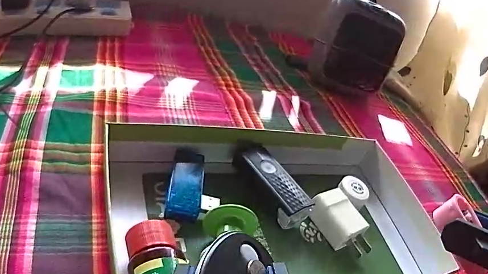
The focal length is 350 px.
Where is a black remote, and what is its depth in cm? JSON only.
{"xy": [255, 162], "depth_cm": 25.3}
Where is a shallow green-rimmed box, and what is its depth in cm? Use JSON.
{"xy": [406, 262], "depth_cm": 26.0}
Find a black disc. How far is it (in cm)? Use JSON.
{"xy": [223, 262], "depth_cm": 11.7}
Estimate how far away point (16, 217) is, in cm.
19.1
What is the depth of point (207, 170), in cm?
26.4
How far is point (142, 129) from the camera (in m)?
0.232
